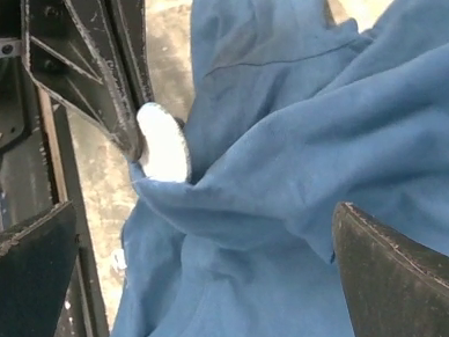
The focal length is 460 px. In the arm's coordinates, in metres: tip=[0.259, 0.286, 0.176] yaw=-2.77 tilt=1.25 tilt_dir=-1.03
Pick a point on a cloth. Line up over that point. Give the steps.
Cloth: pixel (435, 118)
Where the gripper would land: (327, 263)
Offset right in the image: about 0.072 m
Offset up in the image: about 0.078 m
Image right, in the arm's axes = (cos(yaw), sin(yaw)) = (cos(-2.77), sin(-2.77)) = (-0.932, -0.363)
Image up, in the arm's axes = (-sin(yaw), cos(yaw)) = (0.363, -0.932)
Move = offset right * image right + offset up * image up = 0.072 * (-0.932, -0.363) + 0.078 * (0.363, -0.932) = (-0.039, -0.099) m
New position = tip + move = (0.259, 0.286) + (-0.039, -0.099) = (0.220, 0.187) m
Length of the move = sqrt((-0.039)^2 + (-0.099)^2) = 0.106 m
Lined up already (within 0.02 m)? 0.106 >= 0.02, so no
